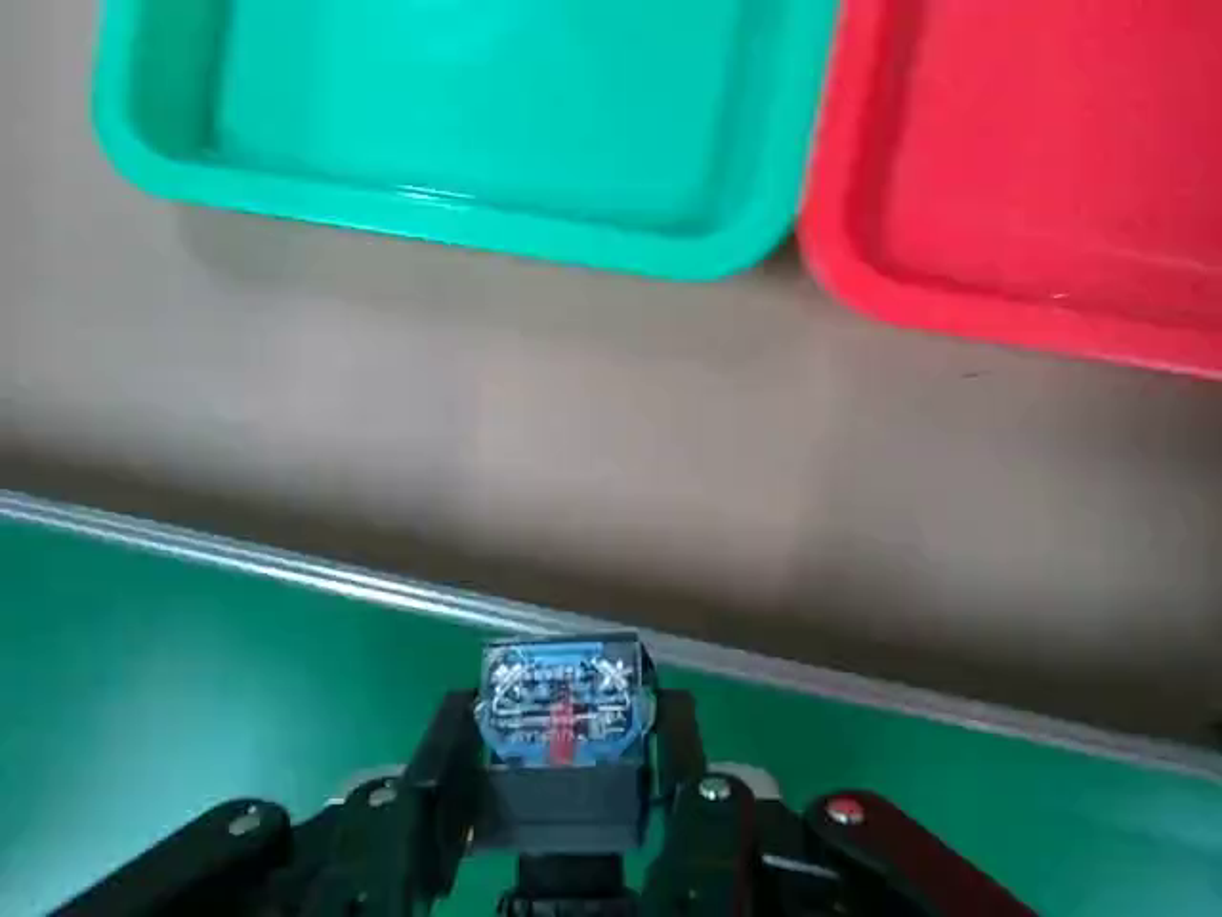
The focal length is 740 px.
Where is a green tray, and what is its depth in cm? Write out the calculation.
Pixel: (625, 134)
Edges: (100, 139), (808, 139)
Apparent size = 808 − 100 = 708 px
Actual size ≈ 25.8 cm
Distance = focal length × actual size / apparent size = 740 × 25.8 / 708 = 27.0 cm
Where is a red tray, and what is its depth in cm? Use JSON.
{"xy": [1016, 182], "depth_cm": 25.9}
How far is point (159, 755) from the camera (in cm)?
23.0
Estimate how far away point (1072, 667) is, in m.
0.262
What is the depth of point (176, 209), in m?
0.303
